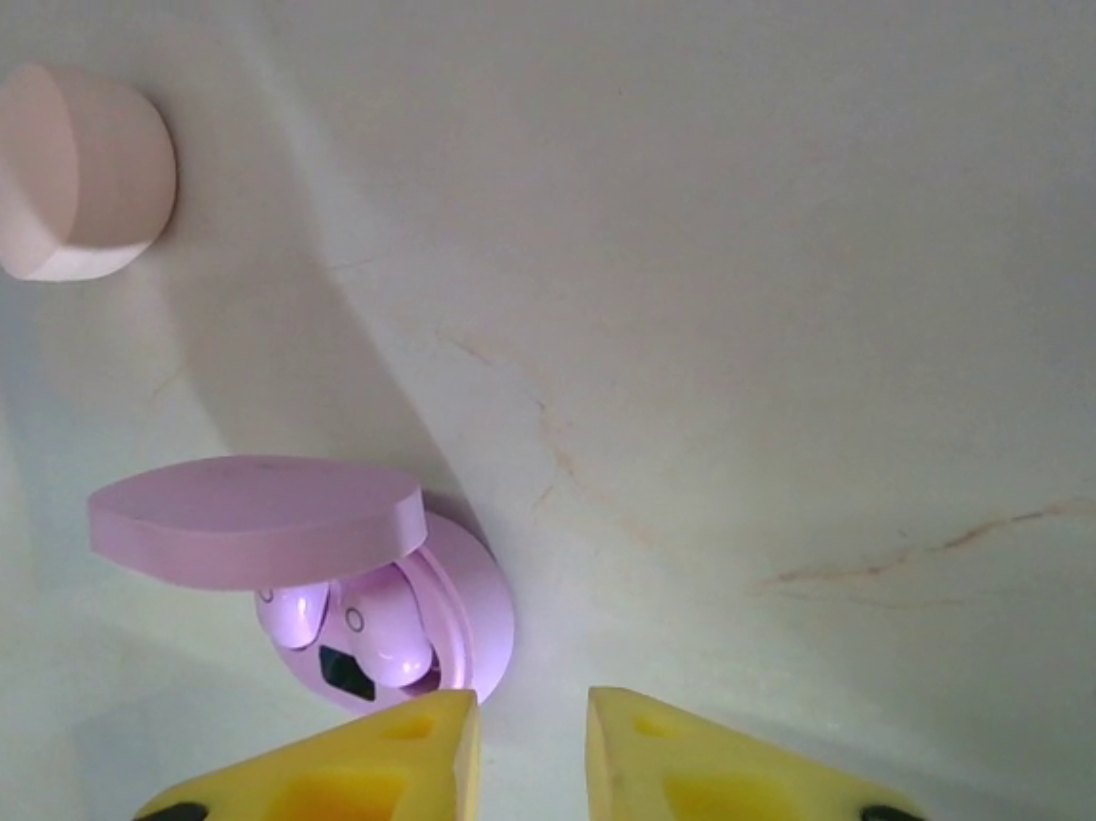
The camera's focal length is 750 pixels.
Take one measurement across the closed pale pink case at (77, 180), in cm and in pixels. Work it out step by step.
Real span ≈ 4.8 cm
Edges: (77, 69), (77, 279)
Span in pixels = 279 − 69 = 210 px
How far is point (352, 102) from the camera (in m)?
0.135
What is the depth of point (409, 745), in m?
0.075
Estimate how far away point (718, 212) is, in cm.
9.8
